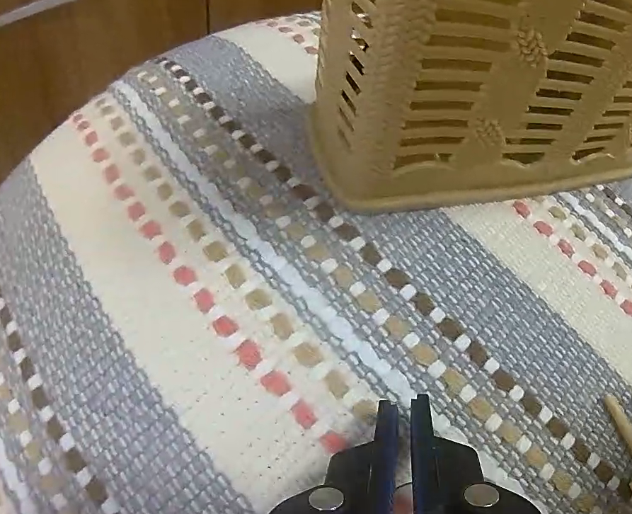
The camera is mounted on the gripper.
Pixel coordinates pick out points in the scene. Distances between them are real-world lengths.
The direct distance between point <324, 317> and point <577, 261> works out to 10.9 centimeters.
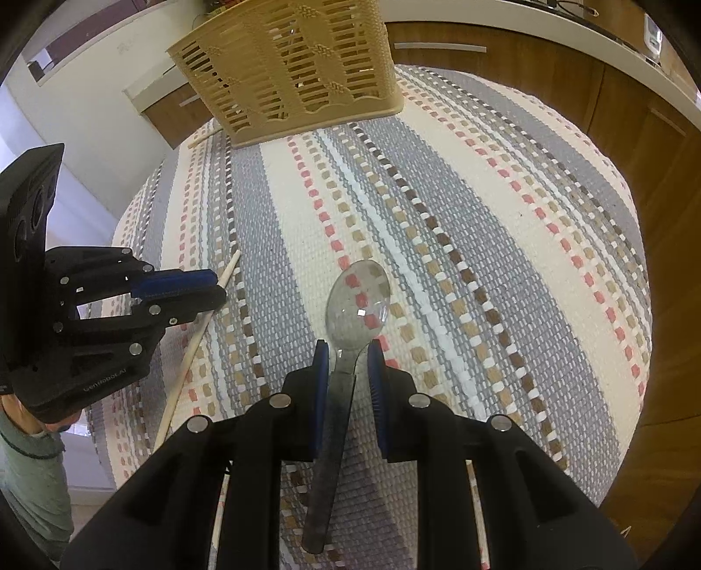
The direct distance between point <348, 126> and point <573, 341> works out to 23.4 centimeters.
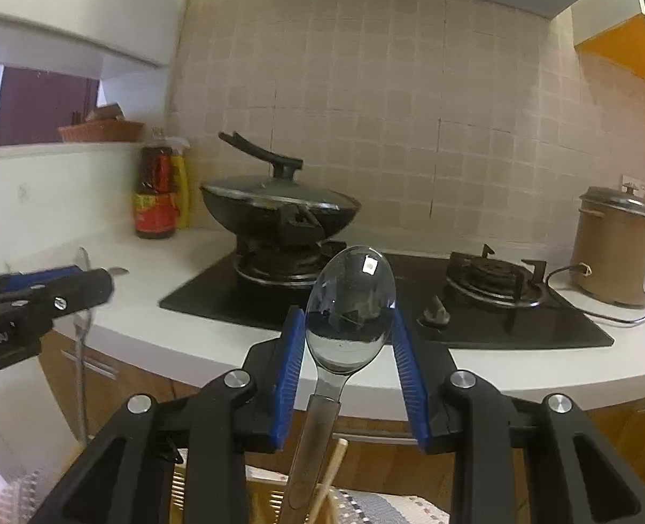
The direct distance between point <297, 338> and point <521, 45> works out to 100.0 centimeters.
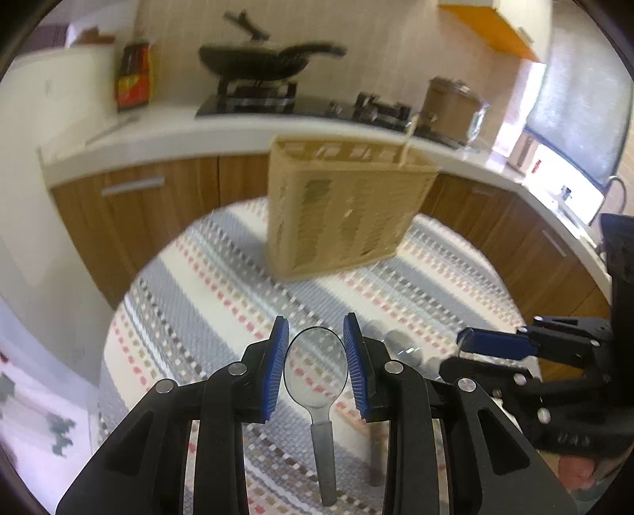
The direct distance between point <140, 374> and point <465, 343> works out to 27.5 centimeters.
